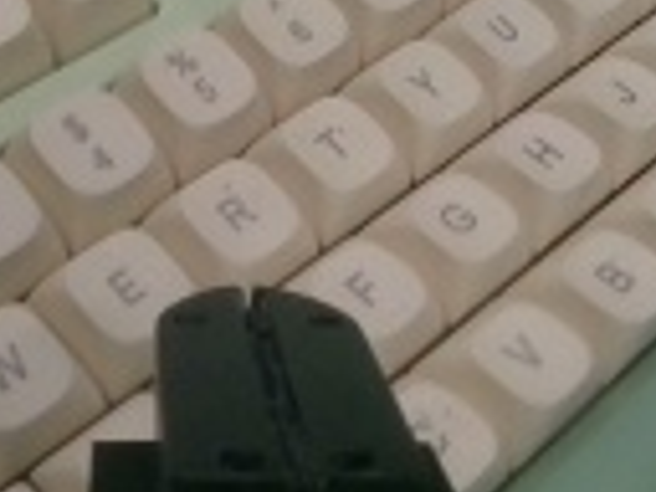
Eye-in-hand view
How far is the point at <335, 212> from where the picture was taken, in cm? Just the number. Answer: 15.2
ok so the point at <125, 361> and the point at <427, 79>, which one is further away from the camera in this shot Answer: point at <427, 79>
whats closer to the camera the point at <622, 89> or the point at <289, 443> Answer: point at <289, 443>
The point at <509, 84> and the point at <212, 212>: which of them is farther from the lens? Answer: point at <509, 84>
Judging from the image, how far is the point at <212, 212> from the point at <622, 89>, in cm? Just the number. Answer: 6.8
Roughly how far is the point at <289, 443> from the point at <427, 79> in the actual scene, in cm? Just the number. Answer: 9.8
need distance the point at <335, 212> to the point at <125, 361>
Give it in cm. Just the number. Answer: 3.7
